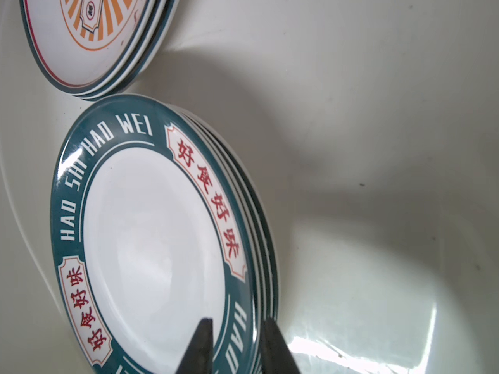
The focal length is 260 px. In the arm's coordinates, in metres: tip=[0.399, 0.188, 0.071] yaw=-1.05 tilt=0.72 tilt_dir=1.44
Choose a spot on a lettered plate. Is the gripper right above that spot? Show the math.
Lettered plate: pixel (153, 257)
Spot straight below the gripper: (255, 310)
Offset right in the picture ~ -0.081 m
Offset up in the picture ~ 0.003 m
Picture right, in the arm's axes = (cos(yaw), sin(yaw)) = (cos(-1.05), sin(-1.05)) = (0.498, -0.867)
Picture up, in the arm's axes = (-sin(yaw), cos(yaw)) = (0.867, 0.498)
Move = offset right * picture right + offset up * picture up = -0.081 * (0.498, -0.867) + 0.003 * (0.867, 0.498) = (-0.038, 0.072) m
Goal = tip + move = (0.399, 0.188) + (-0.038, 0.072) = (0.361, 0.260) m
Length of the move = sqrt((-0.038)**2 + 0.072**2) = 0.081 m
Lined up (within 0.02 m)? 0.081 >= 0.02, so no
